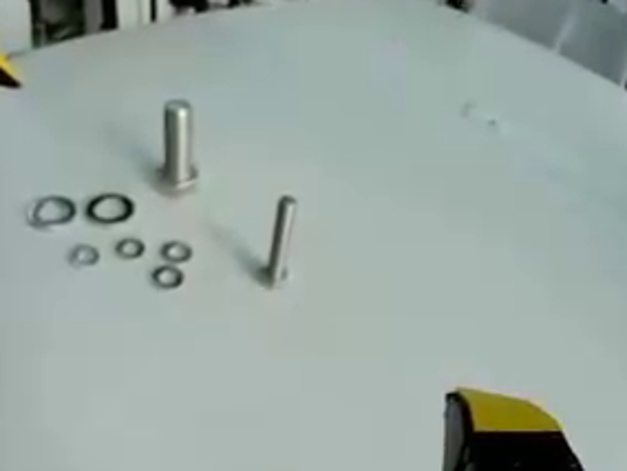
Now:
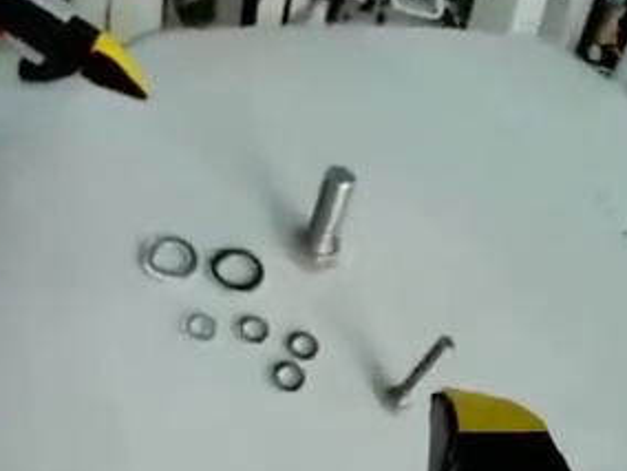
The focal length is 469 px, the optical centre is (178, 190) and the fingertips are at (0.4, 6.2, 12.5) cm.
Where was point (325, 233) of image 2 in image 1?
[180, 162]
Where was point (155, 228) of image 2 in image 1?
[37, 193]
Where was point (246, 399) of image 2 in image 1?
[133, 302]
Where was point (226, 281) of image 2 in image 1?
[103, 218]
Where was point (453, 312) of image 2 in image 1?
[313, 205]
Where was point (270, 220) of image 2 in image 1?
[136, 166]
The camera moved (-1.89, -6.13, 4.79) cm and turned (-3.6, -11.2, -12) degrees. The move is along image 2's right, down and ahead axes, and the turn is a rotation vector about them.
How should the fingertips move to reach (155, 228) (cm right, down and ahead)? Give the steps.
Same point in image 1: (37, 193)
Lens distortion: small
Corrected for the turn = (37, 193) rotated by (3.6, 11.2, 12) degrees = (137, 145)
Disparity in y = 145 − 228 = -83 px
Pixels from centre = 145 − 190 = -45 px
Depth = (focal length × move down − pixels from centre × move ahead) / disparity = (469 × (-6.13) − (-45) × 4.79) / (-83) = (-2874.97 − (-215.55)) / (-83) = -2659.42 / (-83) = 32.0 cm
Right of the camera = (x − centre x) × depth / focal length = (155 − 178) × 32.0 / 469 = -1.6 cm
Down from the camera = (y − centre y) × depth / focal length = (228 − 190) × 32.0 / 469 = 2.6 cm
From the fingertips = (right, down, depth) − fingertips = (-1.6, 2.6, 32.0) − (0.4, 6.2, 12.5) = (-2.0, -3.6, 19.5) cm
Between the fingers? no
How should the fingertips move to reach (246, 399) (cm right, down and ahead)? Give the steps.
Same point in image 1: (133, 302)
Lens distortion: too large to triangulate
Depth by eye ≈ 22.1 cm
Right of the camera ≈ 3.5 cm
Down from the camera ≈ 10.6 cm
From the fingertips = (right, down, depth) − fingertips = (3.5, 10.6, 22.1) − (0.4, 6.2, 12.5) = (3.1, 4.4, 9.6) cm
Between the fingers? no
